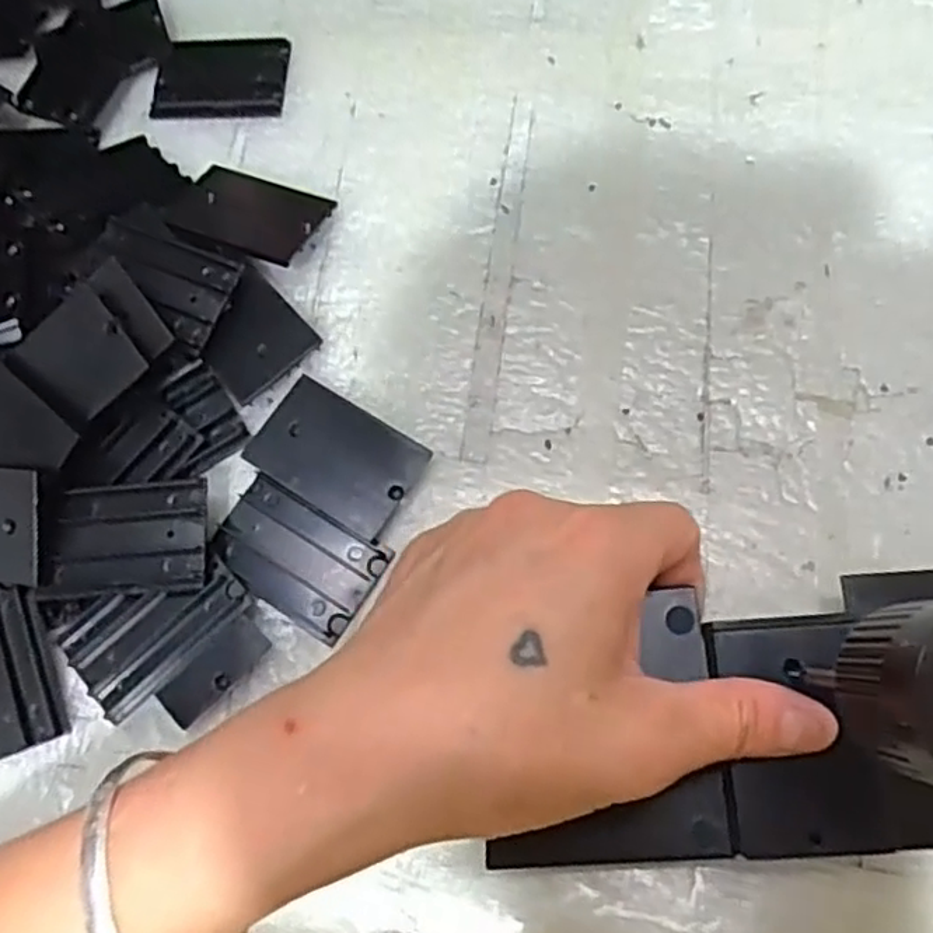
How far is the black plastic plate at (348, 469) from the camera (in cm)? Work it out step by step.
Edge pixels: (275, 409), (408, 498)
Physical span: about 5.3 cm
Span in the image = sqrt((408 - 275)^2 + (498 - 409)^2) = 160 px
Focal length: about 840 px
Depth = focal length * physical span / span in the image = 840 * 5.3 / 160 = 27.8 cm
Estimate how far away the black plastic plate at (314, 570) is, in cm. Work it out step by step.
Edge pixels: (230, 511), (365, 601)
Physical span: about 5.3 cm
Span in the image = sqrt((365 - 230)^2 + (601 - 511)^2) = 162 px
Depth = focal length * physical span / span in the image = 840 * 5.3 / 162 = 27.5 cm
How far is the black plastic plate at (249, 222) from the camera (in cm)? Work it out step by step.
Edge pixels: (163, 213), (336, 205)
Physical span: about 6.4 cm
Span in the image = sqrt((336 - 163)^2 + (213 - 205)^2) = 173 px
Depth = focal length * physical span / span in the image = 840 * 6.4 / 173 = 31.1 cm
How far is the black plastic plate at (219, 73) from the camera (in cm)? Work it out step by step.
Edge pixels: (156, 78), (287, 76)
Physical span: about 5.3 cm
Span in the image = sqrt((287 - 156)^2 + (78 - 76)^2) = 131 px
Depth = focal length * physical span / span in the image = 840 * 5.3 / 131 = 34.0 cm
